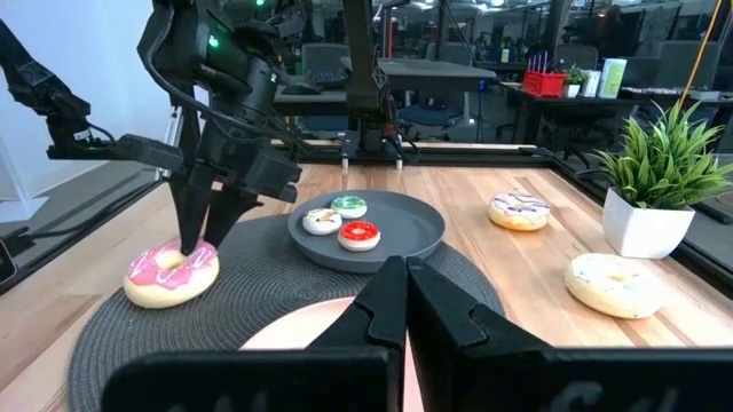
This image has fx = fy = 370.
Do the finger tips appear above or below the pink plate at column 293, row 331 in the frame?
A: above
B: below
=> A
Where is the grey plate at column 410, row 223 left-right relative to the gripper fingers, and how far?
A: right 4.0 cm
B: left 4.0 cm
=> A
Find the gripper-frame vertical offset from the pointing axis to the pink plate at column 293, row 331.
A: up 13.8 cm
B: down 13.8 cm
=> B
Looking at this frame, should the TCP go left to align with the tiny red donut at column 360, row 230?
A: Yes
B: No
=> A
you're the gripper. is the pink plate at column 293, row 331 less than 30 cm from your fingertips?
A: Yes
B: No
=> A
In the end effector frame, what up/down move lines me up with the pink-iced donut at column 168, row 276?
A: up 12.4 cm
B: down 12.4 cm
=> B
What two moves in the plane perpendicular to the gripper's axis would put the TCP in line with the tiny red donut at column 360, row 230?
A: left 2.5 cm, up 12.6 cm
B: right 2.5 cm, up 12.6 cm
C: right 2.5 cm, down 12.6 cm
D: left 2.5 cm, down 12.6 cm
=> D
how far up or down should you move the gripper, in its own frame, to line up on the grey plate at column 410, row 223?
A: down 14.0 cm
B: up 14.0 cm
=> A
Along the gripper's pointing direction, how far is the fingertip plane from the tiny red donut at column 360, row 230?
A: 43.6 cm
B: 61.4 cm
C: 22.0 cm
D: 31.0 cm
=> D
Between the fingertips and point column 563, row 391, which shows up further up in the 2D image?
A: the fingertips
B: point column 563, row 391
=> A
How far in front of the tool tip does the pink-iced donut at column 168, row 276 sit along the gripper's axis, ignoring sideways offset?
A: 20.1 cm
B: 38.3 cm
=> A
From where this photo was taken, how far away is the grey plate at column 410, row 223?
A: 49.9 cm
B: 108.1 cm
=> A
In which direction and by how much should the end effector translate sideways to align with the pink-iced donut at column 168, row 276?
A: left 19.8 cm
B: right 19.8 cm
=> A
